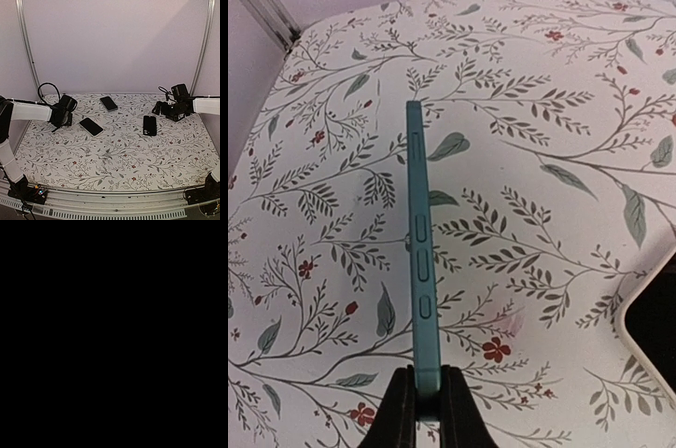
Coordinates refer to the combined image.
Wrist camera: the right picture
the light blue phone seen at (421, 253) camera distance = 104 mm
further back: pixel (657, 410) or pixel (566, 94) = pixel (566, 94)
pixel (410, 76)/pixel (571, 401) farther from lens = pixel (410, 76)
pixel (429, 387) distance from viewpoint = 80 mm
pixel (480, 298) z distance from camera = 177 mm
3D distance between the light blue phone seen at (421, 253) and pixel (429, 387) = 43 mm
